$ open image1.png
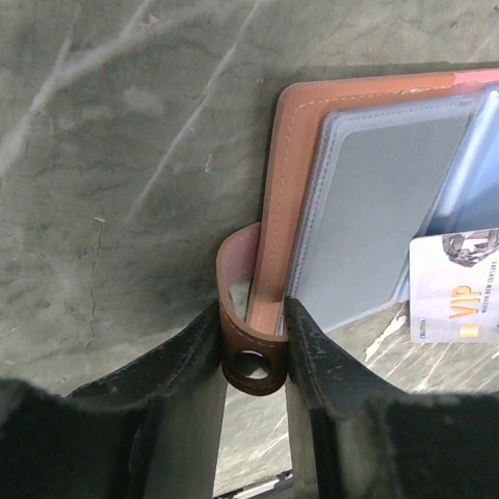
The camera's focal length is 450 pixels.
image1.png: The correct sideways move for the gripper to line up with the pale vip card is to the right.
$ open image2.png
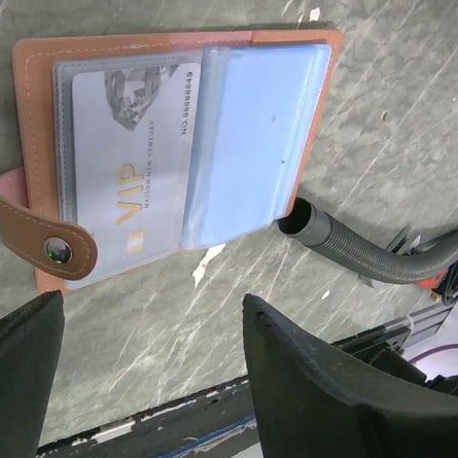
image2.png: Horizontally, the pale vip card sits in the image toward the left.
